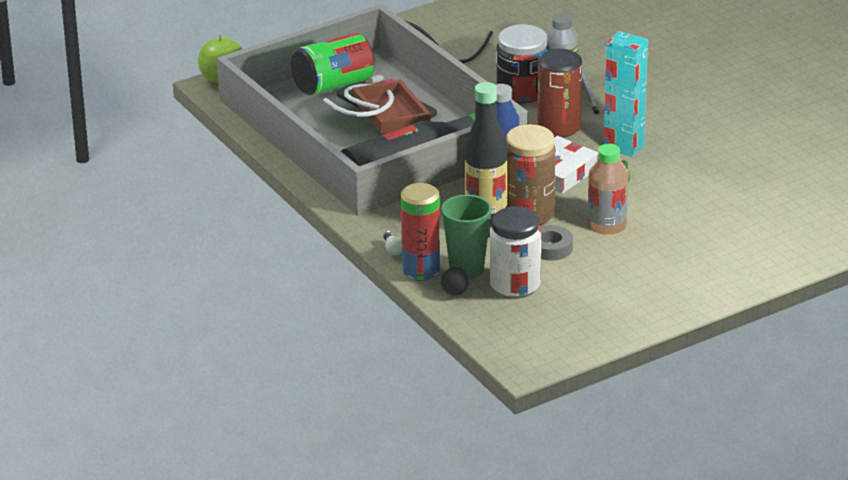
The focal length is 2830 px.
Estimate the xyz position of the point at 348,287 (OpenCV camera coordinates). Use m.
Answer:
(-0.149, 0.094, 5.566)

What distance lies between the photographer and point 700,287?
3.939 meters

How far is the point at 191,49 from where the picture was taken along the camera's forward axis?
6.358 m

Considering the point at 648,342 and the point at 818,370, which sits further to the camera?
the point at 818,370

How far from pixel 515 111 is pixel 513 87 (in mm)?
250

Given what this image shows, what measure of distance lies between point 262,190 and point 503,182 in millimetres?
1904

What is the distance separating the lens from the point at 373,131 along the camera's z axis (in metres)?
4.291

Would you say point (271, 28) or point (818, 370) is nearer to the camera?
point (818, 370)

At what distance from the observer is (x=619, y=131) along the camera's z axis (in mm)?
4214

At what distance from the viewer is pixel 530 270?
3.901m

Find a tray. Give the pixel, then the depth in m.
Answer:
(398, 110), 4.255 m

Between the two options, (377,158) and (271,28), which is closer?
(377,158)

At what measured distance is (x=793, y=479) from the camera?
16.557 feet

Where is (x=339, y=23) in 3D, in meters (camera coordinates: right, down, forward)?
(-0.132, -0.339, 4.430)

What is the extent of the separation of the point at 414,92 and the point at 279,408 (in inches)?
41.05

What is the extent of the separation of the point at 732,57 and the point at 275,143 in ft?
2.478

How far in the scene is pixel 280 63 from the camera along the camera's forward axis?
4.401 meters

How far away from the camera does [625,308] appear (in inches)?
153.51
